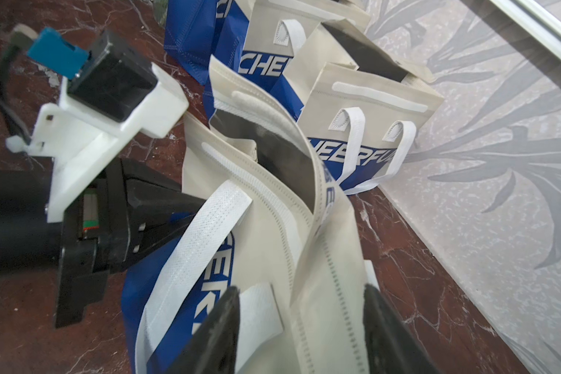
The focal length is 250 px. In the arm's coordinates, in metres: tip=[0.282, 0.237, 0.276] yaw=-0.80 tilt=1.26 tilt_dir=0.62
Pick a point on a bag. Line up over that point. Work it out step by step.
Bag: at (361, 102)
Where the gripper would land: (192, 367)
Offset right in the picture ≈ 0.083 m
Offset up in the picture ≈ 0.201 m
Picture right, in the arm's axes = (cos(yaw), sin(yaw)) = (cos(-0.80), sin(-0.80)) = (0.697, -0.717)
Picture up, in the arm's axes = (-sin(yaw), cos(yaw)) = (0.717, 0.697)
Move = offset right · picture right + offset up · picture up = 0.083 · (0.697, -0.717) + 0.201 · (0.717, 0.697) = (0.202, 0.081) m
Target = tip + move = (0.282, 0.237) + (0.202, 0.081) = (0.484, 0.318) m
Length of the move = √(0.202² + 0.081²) = 0.218 m
Lined up already (within 0.02 m)? 0.218 ≥ 0.02, so no
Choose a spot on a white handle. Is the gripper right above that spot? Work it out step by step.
White handle: at (405, 127)
Where the gripper would land: (192, 367)
Offset right in the picture ≈ 0.155 m
Offset up in the picture ≈ 0.205 m
Picture right, in the arm's axes = (cos(yaw), sin(yaw)) = (cos(-0.80), sin(-0.80)) = (0.697, -0.717)
Picture up, in the arm's axes = (-sin(yaw), cos(yaw)) = (0.717, 0.697)
Move = offset right · picture right + offset up · picture up = 0.155 · (0.697, -0.717) + 0.205 · (0.717, 0.697) = (0.255, 0.032) m
Target = tip + move = (0.282, 0.237) + (0.255, 0.032) = (0.537, 0.269) m
Length of the move = √(0.255² + 0.032²) = 0.257 m
Lined up (within 0.02 m)? 0.257 ≥ 0.02, so no
